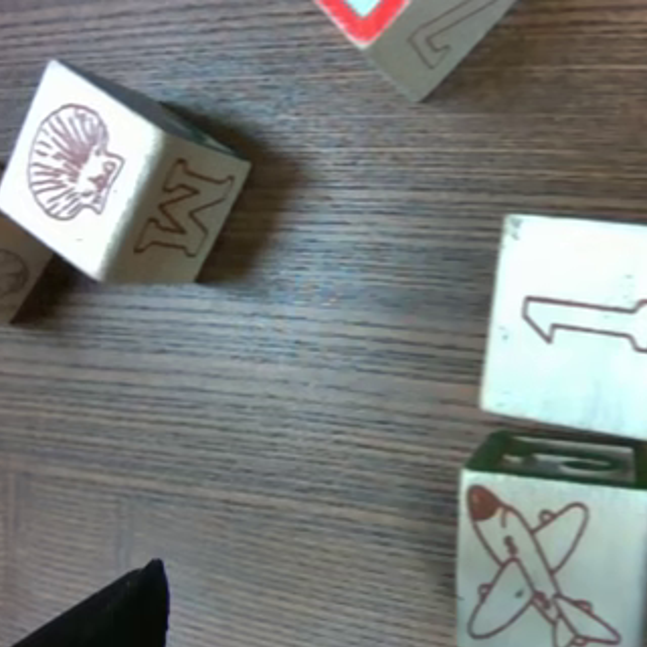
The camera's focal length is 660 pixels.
<question>Nudging the shell-and-W cube at pixel (x=120, y=172) so it sits further from the image's vertical centre line means moving it which way, left or right?
1: left
2: right</question>
<answer>1</answer>
<question>Of the shell-and-W cube at pixel (x=120, y=172) or the airplane drawing, which one would someone be wrong to call the one on the left in this photo?
1: the shell-and-W cube
2: the airplane drawing</question>
<answer>2</answer>
<question>Does the airplane drawing appear somewhere other than left of the photo's centre?
1: yes
2: no</question>
<answer>1</answer>
<question>If the picture were flipped upside down, would the shell-and-W cube at pixel (x=120, y=172) be above the airplane drawing?
1: yes
2: no</question>
<answer>2</answer>
